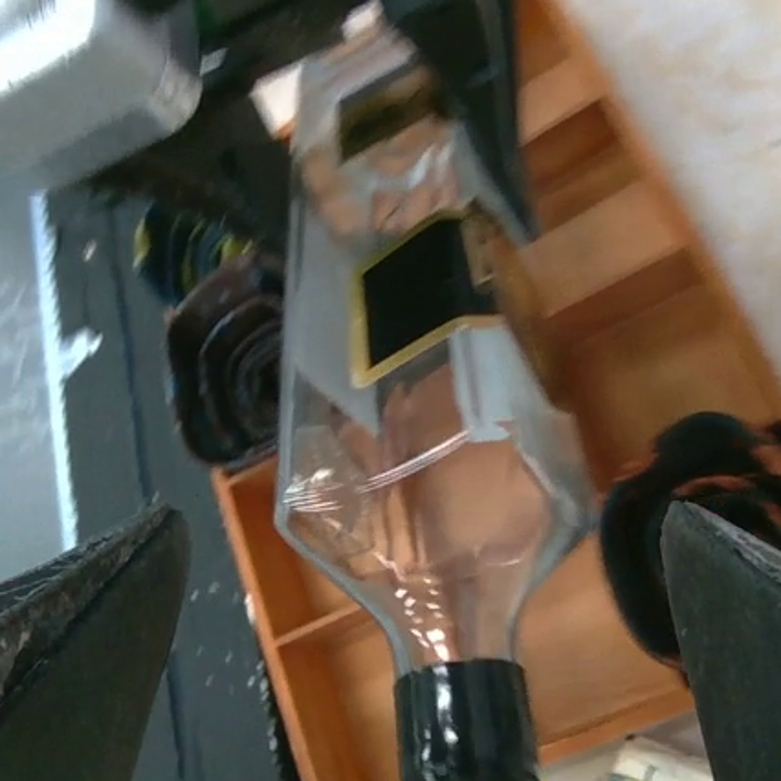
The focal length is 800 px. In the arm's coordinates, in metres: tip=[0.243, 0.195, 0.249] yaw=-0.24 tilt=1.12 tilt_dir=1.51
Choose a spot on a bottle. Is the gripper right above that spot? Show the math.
Bottle: pixel (437, 499)
Where the gripper would land: (492, 538)
Gap right in the picture ≈ -0.013 m
Gap up in the picture ≈ 0.009 m
Picture right, in the arm's axes = (cos(yaw), sin(yaw)) = (cos(-0.24), sin(-0.24)) = (0.971, -0.238)
Picture up, in the arm's axes = (-sin(yaw), cos(yaw)) = (0.238, 0.971)
Move = gap right · picture right + gap up · picture up = -0.013 · (0.971, -0.238) + 0.009 · (0.238, 0.971) = (-0.010, 0.012) m
New position = tip + move = (0.243, 0.195) + (-0.010, 0.012) = (0.233, 0.207) m
Distance to move = √((-0.010)² + 0.012²) = 0.016 m
Lined up (within 0.02 m)? 0.016 < 0.02, so yes
